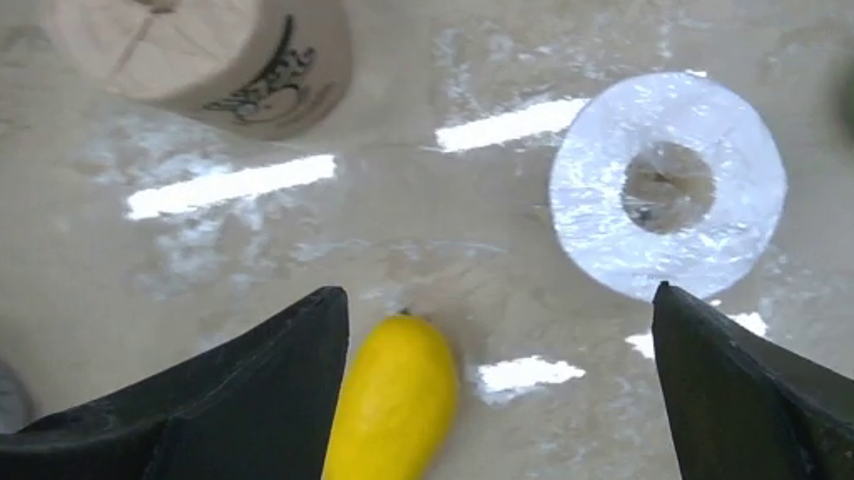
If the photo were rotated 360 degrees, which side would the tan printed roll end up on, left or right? left
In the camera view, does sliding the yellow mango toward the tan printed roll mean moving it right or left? left
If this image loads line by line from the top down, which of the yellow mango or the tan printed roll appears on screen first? the tan printed roll
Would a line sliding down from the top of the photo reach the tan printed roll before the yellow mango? yes
